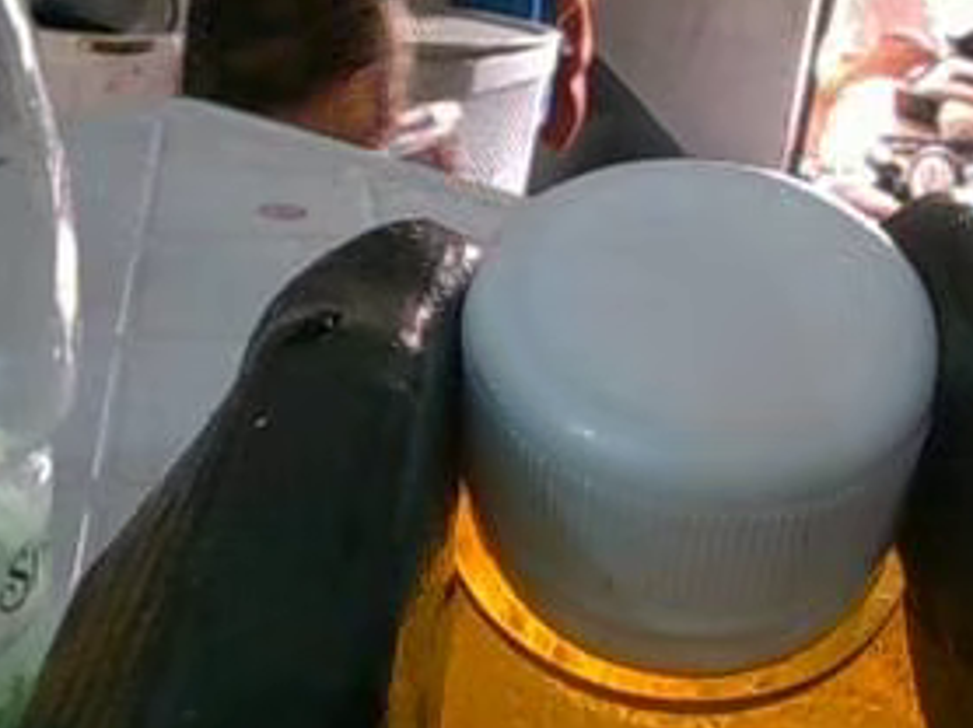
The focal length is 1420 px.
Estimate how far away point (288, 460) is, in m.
0.065
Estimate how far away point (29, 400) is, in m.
0.213
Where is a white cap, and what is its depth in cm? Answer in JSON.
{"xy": [701, 348], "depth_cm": 7.8}
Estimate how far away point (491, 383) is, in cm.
7.8
